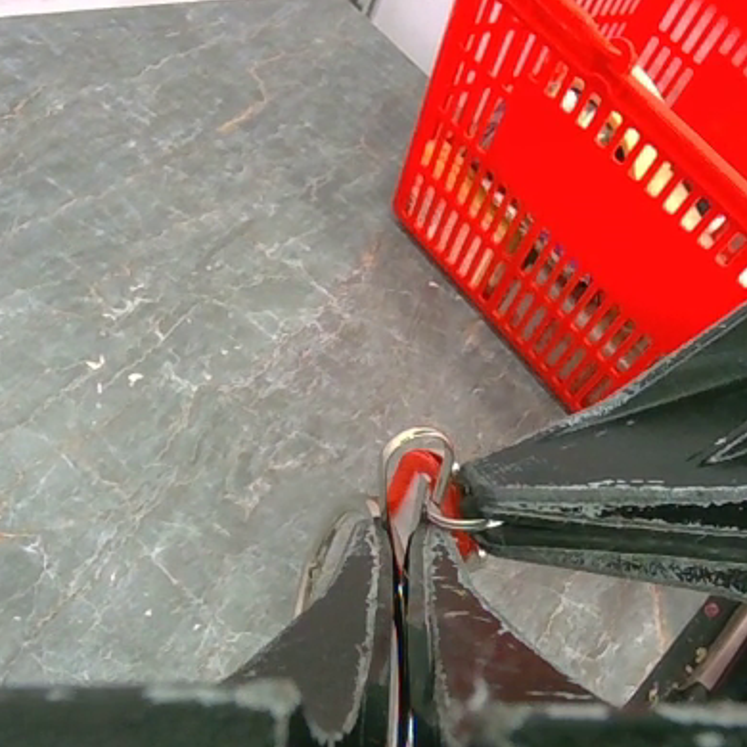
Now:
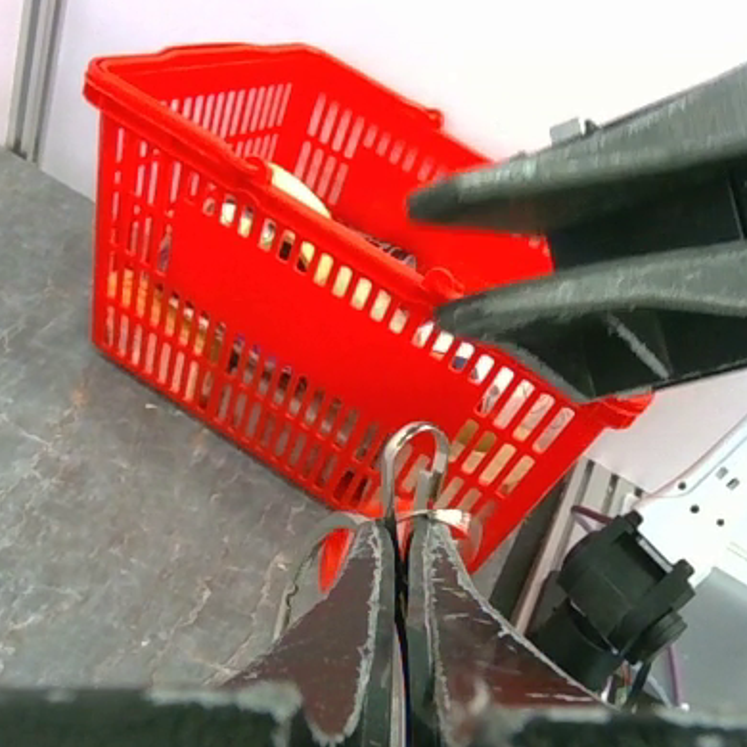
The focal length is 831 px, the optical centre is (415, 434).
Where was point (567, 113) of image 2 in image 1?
out of view
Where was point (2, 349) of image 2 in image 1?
[309, 197]
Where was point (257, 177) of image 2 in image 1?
[617, 63]
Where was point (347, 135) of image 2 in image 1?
[703, 36]
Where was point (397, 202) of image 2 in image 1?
[742, 121]
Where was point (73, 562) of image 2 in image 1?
[336, 419]
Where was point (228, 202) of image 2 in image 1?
[574, 86]
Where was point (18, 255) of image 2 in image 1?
[339, 107]
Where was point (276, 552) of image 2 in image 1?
hidden
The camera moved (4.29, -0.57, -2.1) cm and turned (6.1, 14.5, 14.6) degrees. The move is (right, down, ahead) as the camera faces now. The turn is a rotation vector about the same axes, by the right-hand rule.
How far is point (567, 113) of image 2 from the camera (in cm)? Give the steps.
Match in image 1: out of view, so can't triangulate
Estimated depth ≈ 76.3 cm
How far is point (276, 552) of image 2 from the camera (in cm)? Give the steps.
Match in image 1: hidden, so can't triangulate
Estimated depth ≈ 62.6 cm
